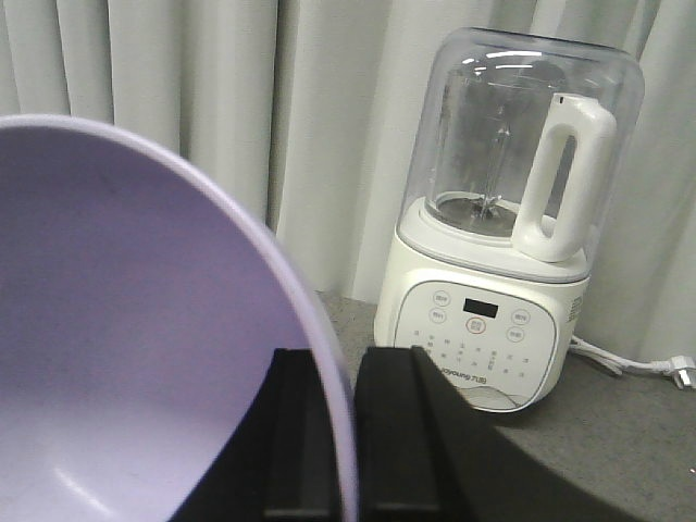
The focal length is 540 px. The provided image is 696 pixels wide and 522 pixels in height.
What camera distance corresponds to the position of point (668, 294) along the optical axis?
66.1 centimetres

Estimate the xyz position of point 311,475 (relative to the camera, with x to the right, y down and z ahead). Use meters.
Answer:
(-0.005, 0.032, 0.076)

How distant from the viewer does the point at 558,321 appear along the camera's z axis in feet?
1.635

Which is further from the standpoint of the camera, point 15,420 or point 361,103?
point 361,103

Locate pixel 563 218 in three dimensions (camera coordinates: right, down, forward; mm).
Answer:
(195, -23, 494)

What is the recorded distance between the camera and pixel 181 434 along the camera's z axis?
6.57 inches

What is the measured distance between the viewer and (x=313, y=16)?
0.623 metres

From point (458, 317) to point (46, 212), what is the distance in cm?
42.0

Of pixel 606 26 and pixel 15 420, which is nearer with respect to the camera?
pixel 15 420

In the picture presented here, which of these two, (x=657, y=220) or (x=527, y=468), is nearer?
(x=527, y=468)

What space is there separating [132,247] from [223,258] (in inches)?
1.13

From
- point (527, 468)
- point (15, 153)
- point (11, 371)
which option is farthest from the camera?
point (11, 371)

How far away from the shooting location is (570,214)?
19.25 inches

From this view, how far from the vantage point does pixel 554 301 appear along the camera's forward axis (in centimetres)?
49.5

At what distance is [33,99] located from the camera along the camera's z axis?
0.762 m

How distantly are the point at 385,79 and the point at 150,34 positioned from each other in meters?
0.303

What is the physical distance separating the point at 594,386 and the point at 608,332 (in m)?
0.085

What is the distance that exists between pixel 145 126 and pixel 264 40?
20.9 centimetres

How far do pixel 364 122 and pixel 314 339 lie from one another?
0.617 meters

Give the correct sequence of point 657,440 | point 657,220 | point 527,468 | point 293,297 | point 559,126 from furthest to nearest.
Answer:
1. point 657,220
2. point 657,440
3. point 559,126
4. point 293,297
5. point 527,468

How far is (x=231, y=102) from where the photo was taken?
0.694 meters

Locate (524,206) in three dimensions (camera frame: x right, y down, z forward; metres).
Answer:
(0.170, -0.036, 0.525)

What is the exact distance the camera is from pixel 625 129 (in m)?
0.480
